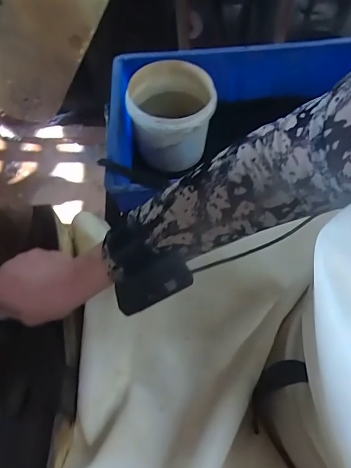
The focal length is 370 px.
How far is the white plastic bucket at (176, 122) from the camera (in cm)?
73.2
